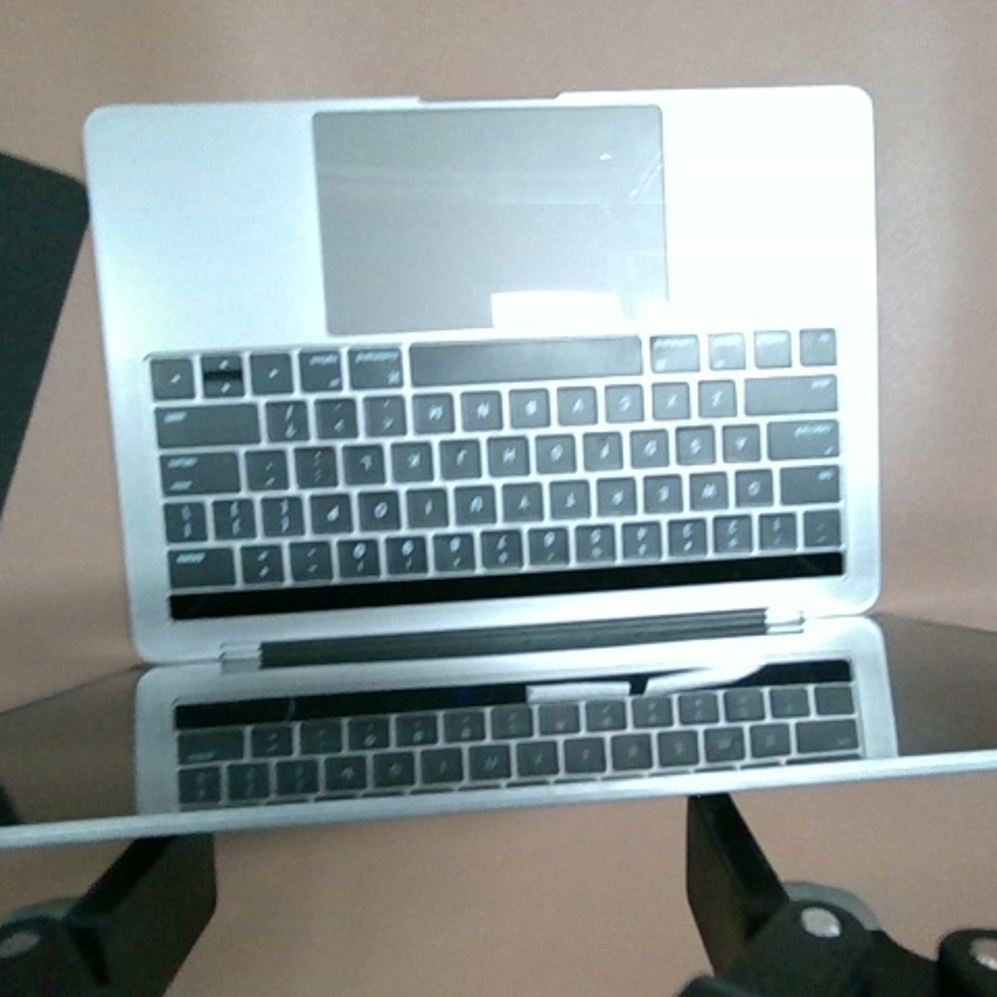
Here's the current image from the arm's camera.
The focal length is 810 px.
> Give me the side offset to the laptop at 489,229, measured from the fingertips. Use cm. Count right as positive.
0.4
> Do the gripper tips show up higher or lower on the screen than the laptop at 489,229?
lower
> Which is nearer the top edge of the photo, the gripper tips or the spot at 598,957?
the gripper tips
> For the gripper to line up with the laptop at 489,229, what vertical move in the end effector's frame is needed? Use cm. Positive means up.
15.6
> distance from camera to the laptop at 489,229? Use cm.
31.0
